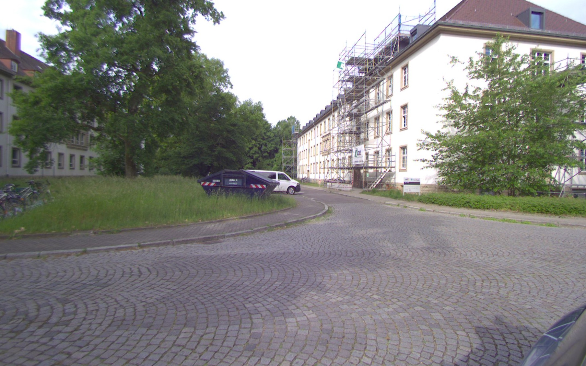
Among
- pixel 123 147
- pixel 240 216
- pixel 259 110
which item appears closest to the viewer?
pixel 240 216

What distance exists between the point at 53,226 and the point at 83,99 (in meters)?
21.3

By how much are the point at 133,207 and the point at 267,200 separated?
17.8ft

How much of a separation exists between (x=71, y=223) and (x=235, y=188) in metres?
6.77

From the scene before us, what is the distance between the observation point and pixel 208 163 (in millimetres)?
40271

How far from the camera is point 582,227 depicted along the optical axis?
11147 mm

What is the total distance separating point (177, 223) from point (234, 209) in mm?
2690

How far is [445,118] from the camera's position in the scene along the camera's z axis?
22.9 metres

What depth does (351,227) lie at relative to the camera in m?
9.57

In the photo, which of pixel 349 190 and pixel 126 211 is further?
pixel 349 190

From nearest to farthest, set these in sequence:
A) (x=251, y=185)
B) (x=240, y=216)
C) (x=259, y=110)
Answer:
(x=240, y=216) → (x=251, y=185) → (x=259, y=110)

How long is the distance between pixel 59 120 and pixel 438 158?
28.1 meters

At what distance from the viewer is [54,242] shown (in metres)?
7.15

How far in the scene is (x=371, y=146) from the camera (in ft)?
117

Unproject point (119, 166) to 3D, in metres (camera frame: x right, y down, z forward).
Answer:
(-18.97, -1.76, 35.26)

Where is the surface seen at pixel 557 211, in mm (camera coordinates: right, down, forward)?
(11299, 1150, 13675)

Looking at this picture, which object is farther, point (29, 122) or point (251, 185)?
point (29, 122)

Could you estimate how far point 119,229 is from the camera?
860cm

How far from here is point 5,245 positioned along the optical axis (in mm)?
6801

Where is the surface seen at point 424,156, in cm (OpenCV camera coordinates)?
(1022, -194, 2482)

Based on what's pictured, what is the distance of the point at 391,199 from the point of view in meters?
22.1

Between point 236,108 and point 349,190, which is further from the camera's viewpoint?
point 236,108

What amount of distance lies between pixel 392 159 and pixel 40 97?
97.2 ft
